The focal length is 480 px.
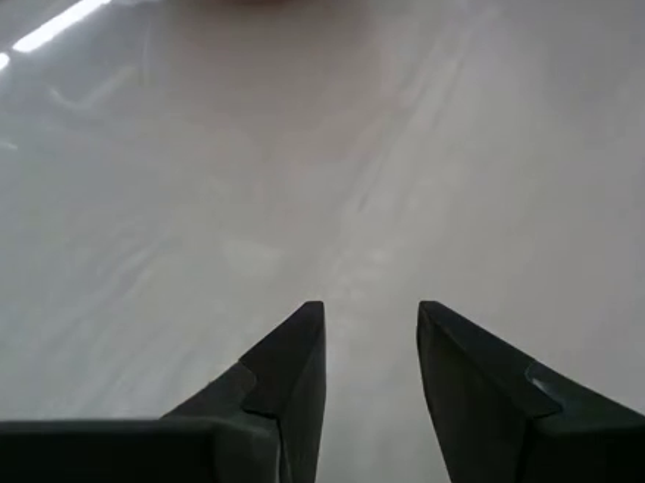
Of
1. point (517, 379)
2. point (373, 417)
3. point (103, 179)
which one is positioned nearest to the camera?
point (517, 379)

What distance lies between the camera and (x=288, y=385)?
0.067 metres

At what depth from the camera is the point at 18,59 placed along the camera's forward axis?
0.277m

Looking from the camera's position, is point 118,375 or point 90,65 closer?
point 118,375

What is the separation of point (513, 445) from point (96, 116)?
255mm

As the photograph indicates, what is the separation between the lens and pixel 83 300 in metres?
0.189

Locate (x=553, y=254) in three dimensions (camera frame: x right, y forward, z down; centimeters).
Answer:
(9.7, 19.8, 0.6)

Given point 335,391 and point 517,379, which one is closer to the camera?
point 517,379

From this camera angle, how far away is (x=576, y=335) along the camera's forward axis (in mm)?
177

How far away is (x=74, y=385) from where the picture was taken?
169 millimetres

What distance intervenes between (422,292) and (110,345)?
0.121 m

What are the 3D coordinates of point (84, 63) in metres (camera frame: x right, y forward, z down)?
(-0.138, 0.275, -0.103)

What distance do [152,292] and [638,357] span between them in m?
0.186

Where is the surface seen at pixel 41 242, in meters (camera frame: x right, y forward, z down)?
(-0.121, 0.206, 0.001)

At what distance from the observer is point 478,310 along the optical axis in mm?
182

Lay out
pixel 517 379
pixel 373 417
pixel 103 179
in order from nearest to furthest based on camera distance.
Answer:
1. pixel 517 379
2. pixel 373 417
3. pixel 103 179

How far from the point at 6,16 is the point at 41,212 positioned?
0.170 meters

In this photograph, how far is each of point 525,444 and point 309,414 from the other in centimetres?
3.5

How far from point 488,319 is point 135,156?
0.179 metres

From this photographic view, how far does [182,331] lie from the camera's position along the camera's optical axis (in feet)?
0.592

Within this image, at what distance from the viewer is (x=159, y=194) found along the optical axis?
0.221 meters

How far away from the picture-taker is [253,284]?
0.192 m

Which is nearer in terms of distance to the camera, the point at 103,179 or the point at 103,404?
the point at 103,404
